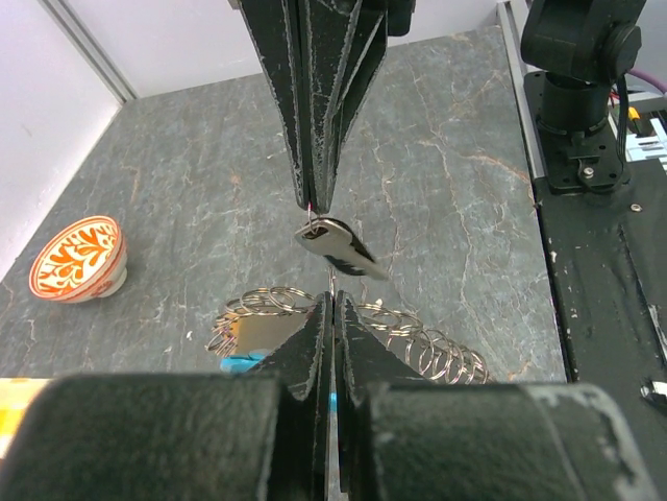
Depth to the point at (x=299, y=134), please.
Its depth is about 14.7 cm.

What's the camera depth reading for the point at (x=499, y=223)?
40.3 cm from the camera.

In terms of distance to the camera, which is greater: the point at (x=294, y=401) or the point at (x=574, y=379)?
The point at (x=574, y=379) lies farther out.

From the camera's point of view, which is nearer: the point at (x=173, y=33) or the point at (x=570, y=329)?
The point at (x=570, y=329) is nearer.

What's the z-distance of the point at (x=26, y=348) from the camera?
The camera is 48.2 cm from the point at (x=26, y=348).

